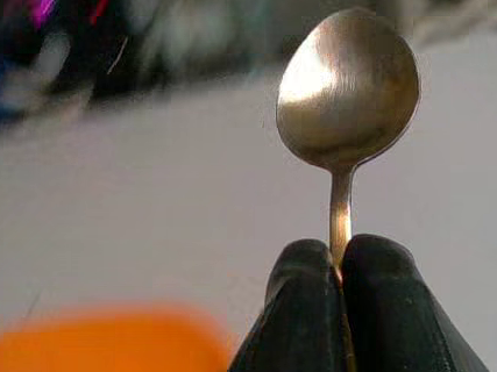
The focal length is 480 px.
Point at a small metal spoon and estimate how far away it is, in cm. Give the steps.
Location: (348, 87)
Endpoints: (277, 104), (381, 154)
Span in the image = √((381 - 277)² + (154 - 104)²) = 115 px
Actual span ≈ 3.2 cm
Depth = focal length · actual span / span in the image = 480 · 3.2 / 115 = 13.4 cm
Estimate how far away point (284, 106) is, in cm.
13.1
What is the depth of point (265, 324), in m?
0.07
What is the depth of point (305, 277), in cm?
7.8
